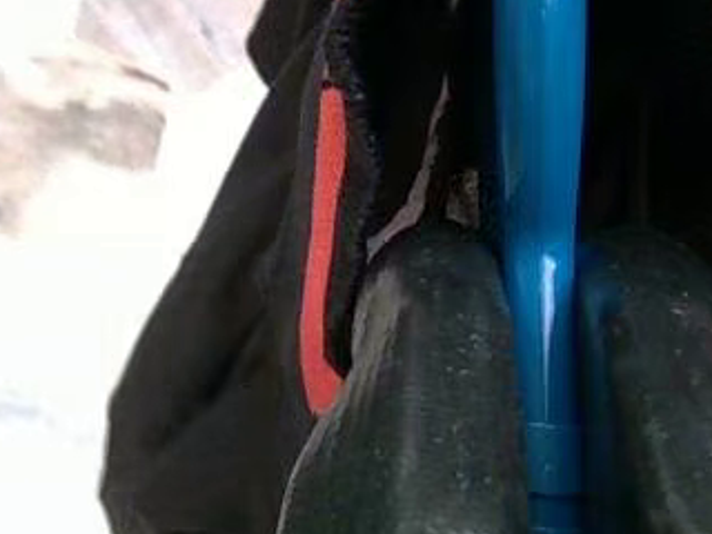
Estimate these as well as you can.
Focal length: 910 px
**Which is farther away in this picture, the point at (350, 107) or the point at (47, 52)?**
the point at (47, 52)

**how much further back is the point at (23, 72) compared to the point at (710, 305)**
1.059 meters

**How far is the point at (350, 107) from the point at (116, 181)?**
1.001 meters

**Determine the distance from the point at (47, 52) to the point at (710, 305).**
1.191 meters

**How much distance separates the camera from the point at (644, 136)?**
0.101 meters

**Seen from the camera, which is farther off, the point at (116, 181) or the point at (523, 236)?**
the point at (116, 181)

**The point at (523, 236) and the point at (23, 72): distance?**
1.154 meters

